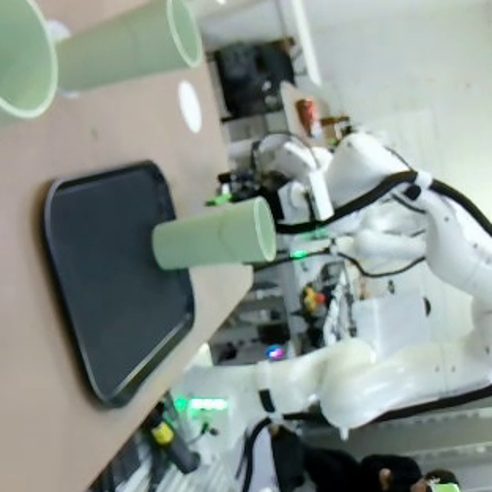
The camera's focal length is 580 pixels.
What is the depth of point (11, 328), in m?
0.500
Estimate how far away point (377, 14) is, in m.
4.468
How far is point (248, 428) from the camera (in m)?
1.217
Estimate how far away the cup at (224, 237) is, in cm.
81.1
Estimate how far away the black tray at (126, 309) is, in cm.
72.0
